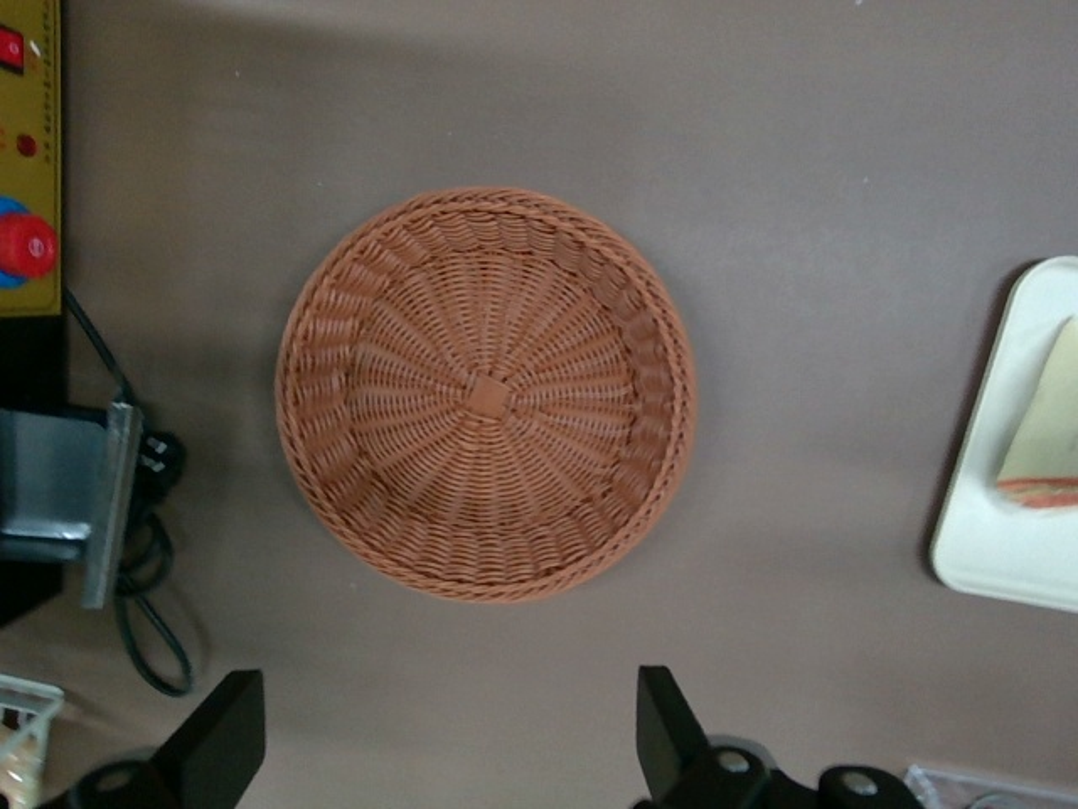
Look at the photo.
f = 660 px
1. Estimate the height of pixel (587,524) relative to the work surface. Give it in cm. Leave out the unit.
3
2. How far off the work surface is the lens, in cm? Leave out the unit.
50
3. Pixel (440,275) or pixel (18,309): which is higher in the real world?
pixel (18,309)
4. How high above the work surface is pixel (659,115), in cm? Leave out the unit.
0
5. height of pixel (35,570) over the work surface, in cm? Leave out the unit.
3
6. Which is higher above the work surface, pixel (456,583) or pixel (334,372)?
pixel (456,583)
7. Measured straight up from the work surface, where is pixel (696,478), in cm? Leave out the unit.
0
